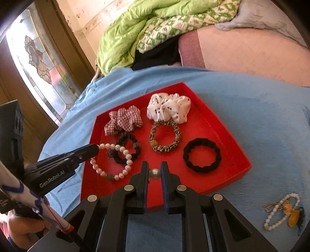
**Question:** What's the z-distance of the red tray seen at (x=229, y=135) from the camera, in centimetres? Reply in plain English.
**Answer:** The red tray seen at (x=229, y=135) sits about 13.7cm away.

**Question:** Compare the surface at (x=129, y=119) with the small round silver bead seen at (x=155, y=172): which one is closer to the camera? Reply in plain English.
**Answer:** The nearer one is the small round silver bead seen at (x=155, y=172).

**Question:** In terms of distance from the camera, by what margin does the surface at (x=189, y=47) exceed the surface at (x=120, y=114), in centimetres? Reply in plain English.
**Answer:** By about 10.6cm.

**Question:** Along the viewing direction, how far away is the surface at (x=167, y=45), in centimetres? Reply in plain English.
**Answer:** Estimated at 40.6cm.

